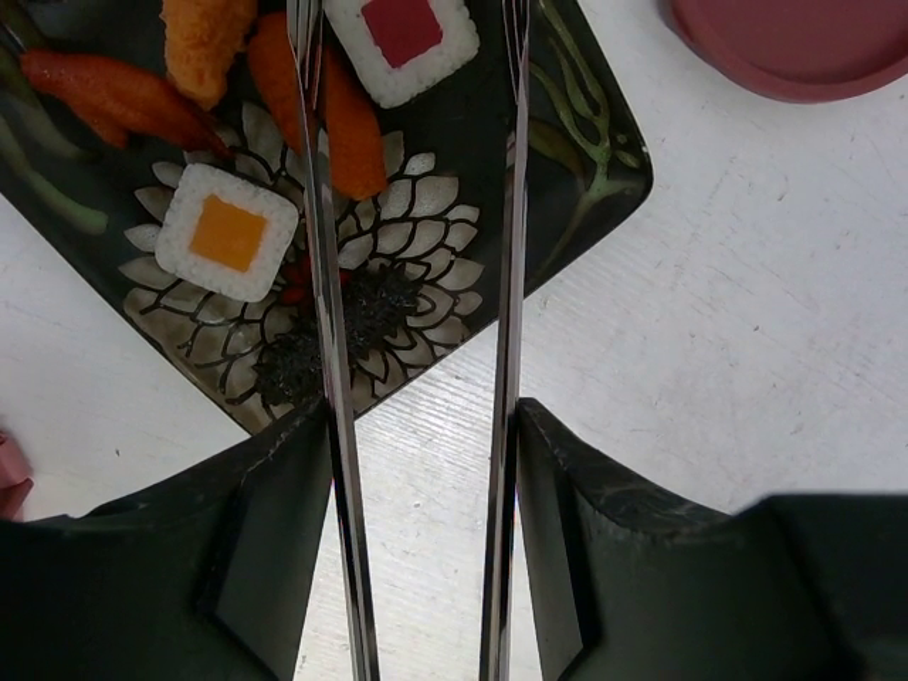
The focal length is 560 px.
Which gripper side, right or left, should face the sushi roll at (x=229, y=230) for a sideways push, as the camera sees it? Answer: Left
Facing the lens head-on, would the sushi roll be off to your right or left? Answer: Right
